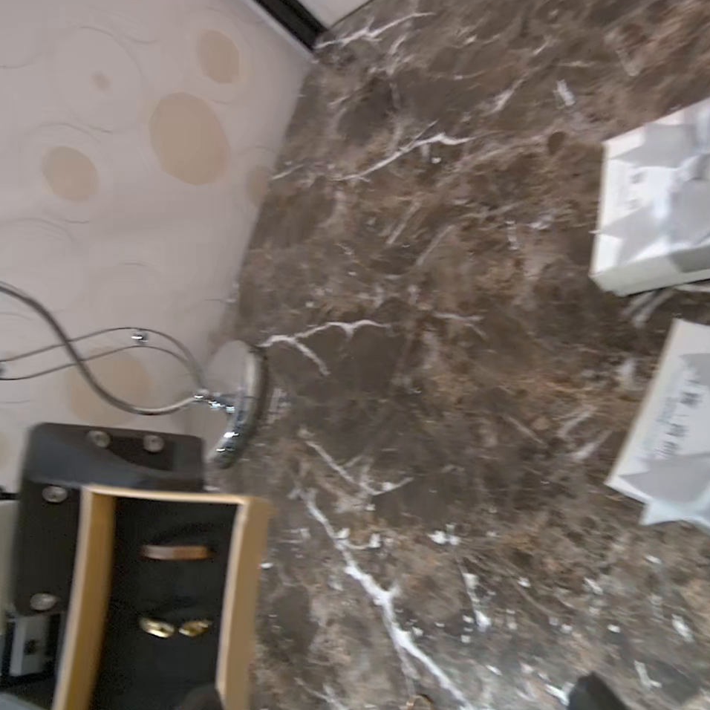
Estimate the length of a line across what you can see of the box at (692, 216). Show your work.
Physical span: about 7.4 cm
Endpoints: (673, 113), (704, 278)
Apparent span = sqrt((704 - 673)^2 + (278 - 113)^2) = 168 px
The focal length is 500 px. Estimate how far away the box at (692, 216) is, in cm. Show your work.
Depth = focal length * physical span / apparent span = 500 * 7.4 / 168 = 22.0 cm
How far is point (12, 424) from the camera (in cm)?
63.0
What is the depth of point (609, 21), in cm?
33.0
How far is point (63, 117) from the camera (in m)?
0.597
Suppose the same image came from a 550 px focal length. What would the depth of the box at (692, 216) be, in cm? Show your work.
Depth = focal length * physical span / apparent span = 550 * 7.4 / 168 = 24.2 cm
